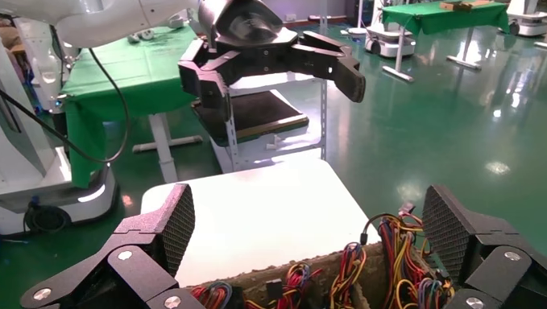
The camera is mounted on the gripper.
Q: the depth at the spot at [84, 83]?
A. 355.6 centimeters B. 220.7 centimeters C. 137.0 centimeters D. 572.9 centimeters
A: C
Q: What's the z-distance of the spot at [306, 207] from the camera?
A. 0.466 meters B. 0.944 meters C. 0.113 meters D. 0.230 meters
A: B
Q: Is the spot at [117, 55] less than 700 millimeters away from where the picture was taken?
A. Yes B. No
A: B
